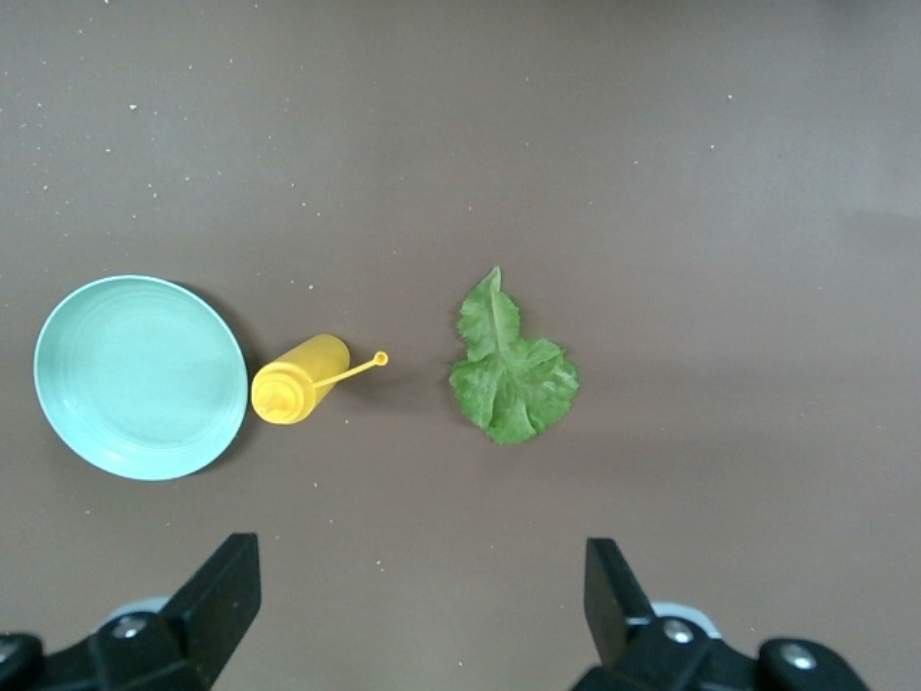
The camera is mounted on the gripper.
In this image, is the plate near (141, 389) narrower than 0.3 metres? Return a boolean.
True

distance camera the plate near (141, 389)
0.541 metres

